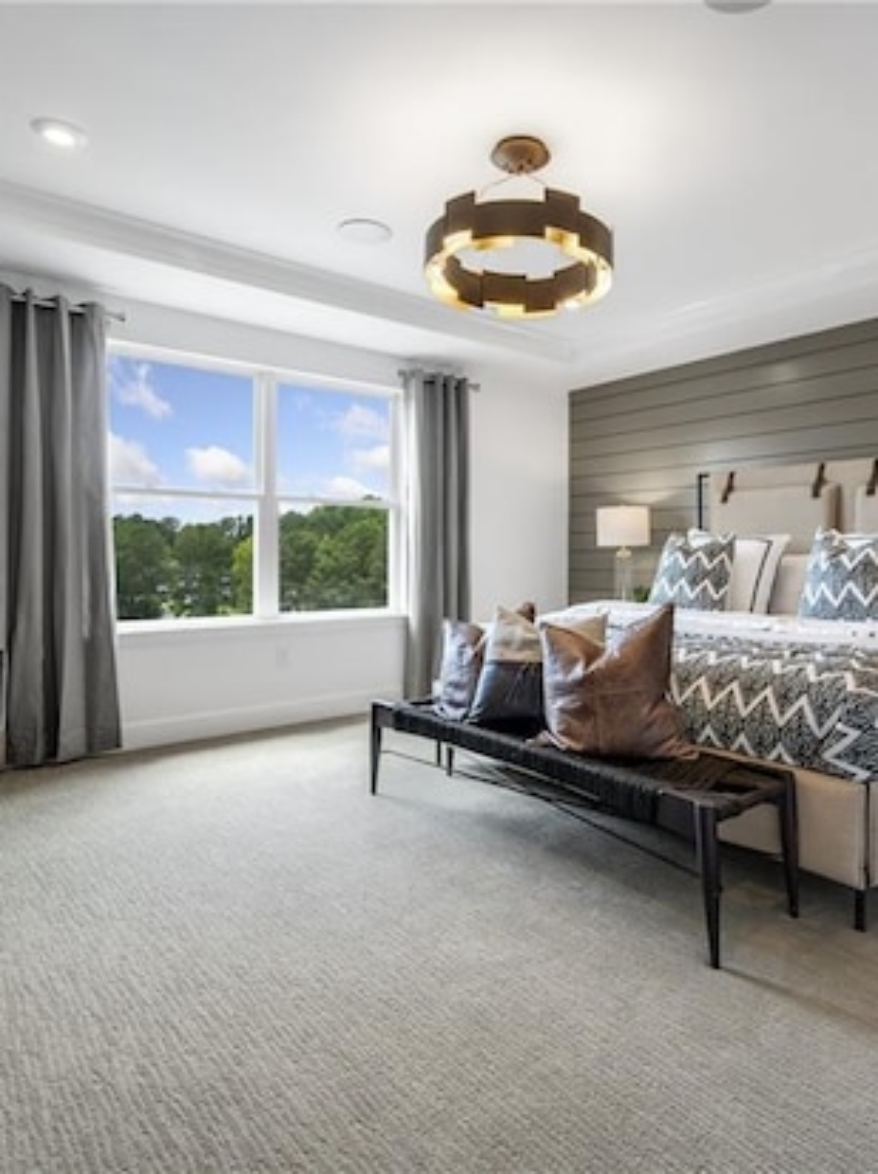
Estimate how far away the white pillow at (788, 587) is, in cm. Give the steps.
Edges: (795, 553), (781, 615)
Actual span: about 34.2 cm
Apparent span = sqrt((795 - 781)^2 + (615 - 553)^2) = 64 px
Focal length: about 780 px
Depth = focal length * actual span / apparent span = 780 * 34.2 / 64 = 416.8 cm
